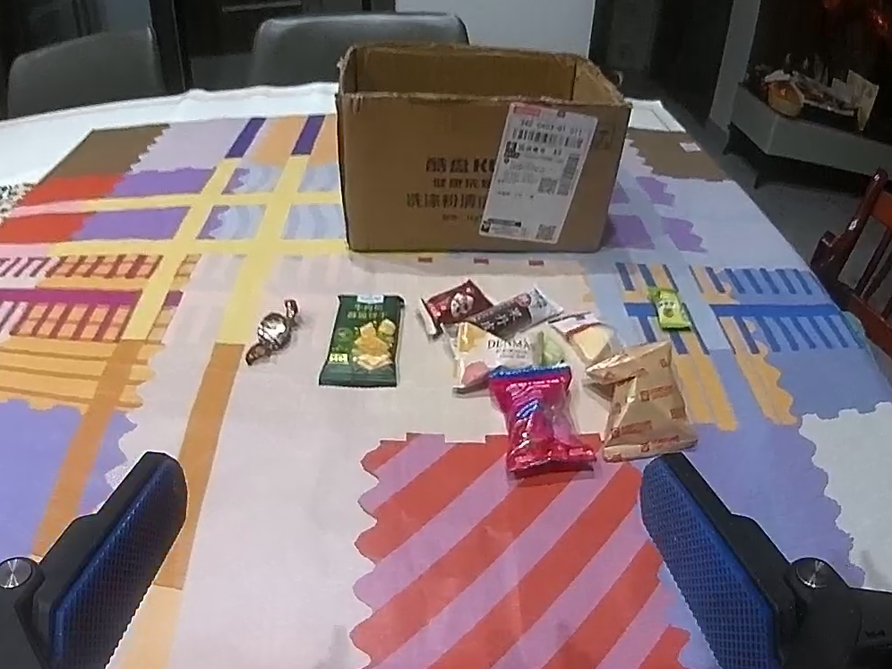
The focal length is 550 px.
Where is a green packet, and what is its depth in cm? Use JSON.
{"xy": [362, 341], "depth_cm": 39.9}
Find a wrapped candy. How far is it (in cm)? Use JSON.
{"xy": [274, 330], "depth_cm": 40.2}
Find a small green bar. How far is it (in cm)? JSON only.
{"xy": [668, 307], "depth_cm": 43.1}
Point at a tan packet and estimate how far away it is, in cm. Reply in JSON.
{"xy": [648, 404], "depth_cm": 33.0}
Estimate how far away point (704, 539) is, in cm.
7.8
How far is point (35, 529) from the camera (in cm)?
27.5
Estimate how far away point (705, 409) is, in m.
0.362
